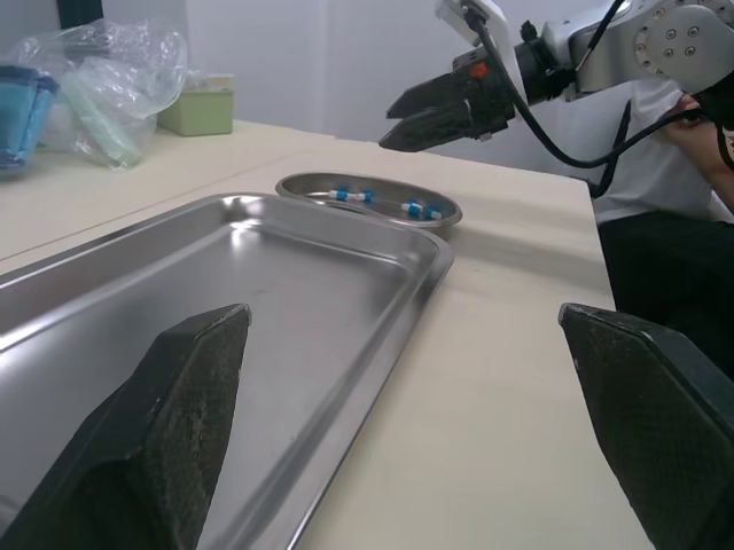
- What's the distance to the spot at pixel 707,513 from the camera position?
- 6.0 cm.
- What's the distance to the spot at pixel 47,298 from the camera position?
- 24.8 cm.
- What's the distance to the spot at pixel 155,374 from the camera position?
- 6.6 cm.
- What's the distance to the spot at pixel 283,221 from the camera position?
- 38.4 cm.
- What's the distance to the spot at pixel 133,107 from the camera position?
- 53.9 cm.
